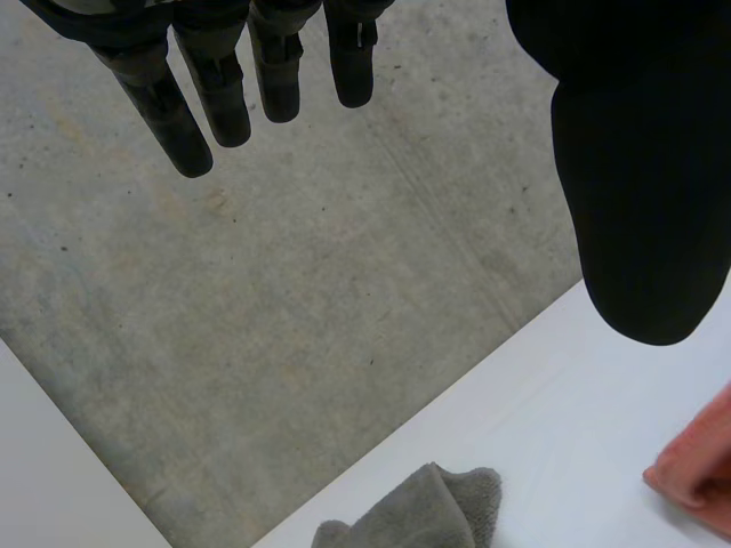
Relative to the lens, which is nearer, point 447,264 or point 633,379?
point 633,379

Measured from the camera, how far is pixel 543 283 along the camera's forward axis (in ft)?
2.240

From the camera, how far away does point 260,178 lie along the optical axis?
2.004 feet

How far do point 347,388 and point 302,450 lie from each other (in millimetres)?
105

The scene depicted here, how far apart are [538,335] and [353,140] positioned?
0.371m

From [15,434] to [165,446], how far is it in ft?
0.538

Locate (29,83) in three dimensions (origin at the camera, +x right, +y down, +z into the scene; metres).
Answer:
(-0.424, -0.244, 0.559)

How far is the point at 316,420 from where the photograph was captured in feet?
2.043

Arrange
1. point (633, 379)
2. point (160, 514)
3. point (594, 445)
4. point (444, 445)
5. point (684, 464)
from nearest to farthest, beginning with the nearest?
1. point (684, 464)
2. point (594, 445)
3. point (633, 379)
4. point (444, 445)
5. point (160, 514)

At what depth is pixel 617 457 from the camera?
1.125ft

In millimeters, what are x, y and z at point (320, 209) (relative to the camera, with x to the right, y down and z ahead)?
(-64, -95, 625)

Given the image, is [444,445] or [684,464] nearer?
[684,464]

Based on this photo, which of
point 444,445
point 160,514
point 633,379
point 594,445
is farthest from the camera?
point 160,514

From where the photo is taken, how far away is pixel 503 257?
26.46 inches

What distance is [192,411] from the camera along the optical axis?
0.595 metres

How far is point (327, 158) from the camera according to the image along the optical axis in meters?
0.627

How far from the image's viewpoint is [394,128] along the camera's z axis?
64.4 centimetres

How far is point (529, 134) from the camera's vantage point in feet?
2.232

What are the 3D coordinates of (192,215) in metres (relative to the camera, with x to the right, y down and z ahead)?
(-0.232, -0.083, 0.595)

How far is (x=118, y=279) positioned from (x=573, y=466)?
55.8 centimetres

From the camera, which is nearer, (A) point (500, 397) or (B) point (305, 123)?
(A) point (500, 397)

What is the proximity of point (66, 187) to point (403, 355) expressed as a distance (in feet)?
1.633

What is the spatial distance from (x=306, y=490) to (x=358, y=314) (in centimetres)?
25.4
